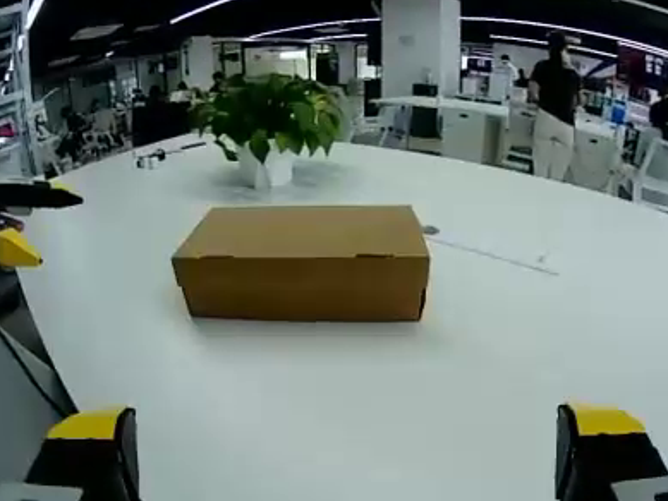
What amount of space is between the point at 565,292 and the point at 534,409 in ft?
0.79

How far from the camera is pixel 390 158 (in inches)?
44.15

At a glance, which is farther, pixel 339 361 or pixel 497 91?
pixel 497 91

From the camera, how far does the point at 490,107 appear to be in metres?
3.16

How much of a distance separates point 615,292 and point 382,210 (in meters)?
0.40

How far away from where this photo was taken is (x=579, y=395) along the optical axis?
291mm

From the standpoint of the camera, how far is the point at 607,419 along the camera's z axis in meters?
0.07

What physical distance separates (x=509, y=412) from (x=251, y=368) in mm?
266

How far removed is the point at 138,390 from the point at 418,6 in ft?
19.88

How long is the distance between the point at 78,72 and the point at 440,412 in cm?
720.9

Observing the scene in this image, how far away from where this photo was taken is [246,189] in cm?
89.6

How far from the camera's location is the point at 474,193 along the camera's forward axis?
2.742 feet

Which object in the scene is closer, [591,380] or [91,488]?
[91,488]

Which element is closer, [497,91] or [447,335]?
[447,335]

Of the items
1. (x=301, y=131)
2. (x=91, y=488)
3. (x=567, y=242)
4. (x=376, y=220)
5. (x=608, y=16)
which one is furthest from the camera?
(x=608, y=16)

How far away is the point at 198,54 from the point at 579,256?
698.7 centimetres

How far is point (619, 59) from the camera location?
194.7 centimetres

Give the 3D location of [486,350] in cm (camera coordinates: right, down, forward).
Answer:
(17.0, 11.3, 36.9)

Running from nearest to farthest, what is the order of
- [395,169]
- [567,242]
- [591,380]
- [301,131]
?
1. [591,380]
2. [567,242]
3. [301,131]
4. [395,169]

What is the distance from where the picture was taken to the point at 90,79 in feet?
15.96

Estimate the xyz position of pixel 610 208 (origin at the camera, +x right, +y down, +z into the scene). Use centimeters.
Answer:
(73.6, -11.5, 75.7)

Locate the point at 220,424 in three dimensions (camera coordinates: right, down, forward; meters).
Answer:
(-0.106, 0.161, 0.297)

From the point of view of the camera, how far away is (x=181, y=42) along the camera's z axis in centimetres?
572.3
